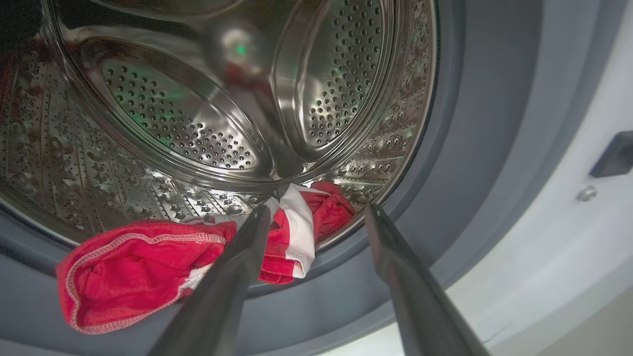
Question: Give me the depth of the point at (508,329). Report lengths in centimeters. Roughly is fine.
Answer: 13

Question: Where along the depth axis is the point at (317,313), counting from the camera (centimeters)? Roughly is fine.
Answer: 16

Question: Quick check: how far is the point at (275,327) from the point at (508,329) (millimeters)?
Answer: 145

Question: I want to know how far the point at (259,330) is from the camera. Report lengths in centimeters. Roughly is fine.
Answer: 17

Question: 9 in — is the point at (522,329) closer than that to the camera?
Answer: yep

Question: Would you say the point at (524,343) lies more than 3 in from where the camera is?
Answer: yep

